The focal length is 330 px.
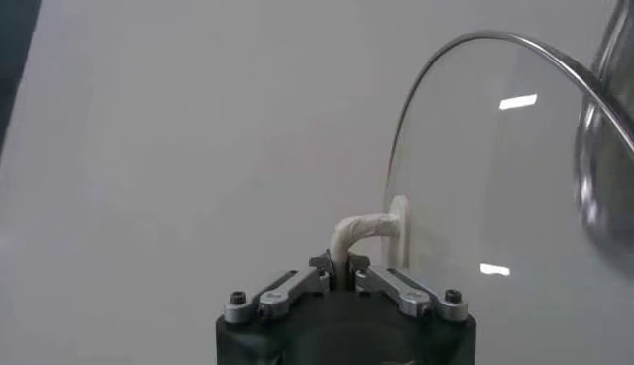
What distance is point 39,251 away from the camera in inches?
27.97

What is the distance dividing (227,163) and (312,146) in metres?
0.17

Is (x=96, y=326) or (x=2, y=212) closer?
(x=96, y=326)

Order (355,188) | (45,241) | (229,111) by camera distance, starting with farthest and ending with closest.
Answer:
(45,241) > (229,111) > (355,188)

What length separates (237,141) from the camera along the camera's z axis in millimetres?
623

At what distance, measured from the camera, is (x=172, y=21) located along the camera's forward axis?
26.97 inches

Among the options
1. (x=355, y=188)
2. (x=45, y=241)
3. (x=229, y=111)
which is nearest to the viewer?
(x=355, y=188)

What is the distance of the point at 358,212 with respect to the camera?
1.806 feet

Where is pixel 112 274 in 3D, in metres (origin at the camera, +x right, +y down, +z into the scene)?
(-0.419, 0.183, 0.657)

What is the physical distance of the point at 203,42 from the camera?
0.66 metres

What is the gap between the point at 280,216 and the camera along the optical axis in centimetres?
58.4

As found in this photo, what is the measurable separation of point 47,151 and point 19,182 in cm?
10.3

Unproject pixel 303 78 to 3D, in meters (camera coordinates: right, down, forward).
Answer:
(-0.028, -0.192, 0.598)

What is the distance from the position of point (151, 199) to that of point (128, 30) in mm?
383

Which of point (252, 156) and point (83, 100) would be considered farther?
point (83, 100)

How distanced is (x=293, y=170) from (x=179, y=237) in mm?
261

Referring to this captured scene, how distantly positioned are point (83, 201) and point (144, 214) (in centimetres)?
16.1

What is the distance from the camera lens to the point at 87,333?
2.149ft

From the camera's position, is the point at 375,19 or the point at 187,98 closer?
the point at 375,19

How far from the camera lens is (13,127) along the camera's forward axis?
0.77m

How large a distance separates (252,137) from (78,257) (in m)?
0.46

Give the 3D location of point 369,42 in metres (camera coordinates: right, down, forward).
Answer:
(0.089, -0.249, 0.572)

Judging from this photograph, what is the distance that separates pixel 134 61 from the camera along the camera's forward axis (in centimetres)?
69.8
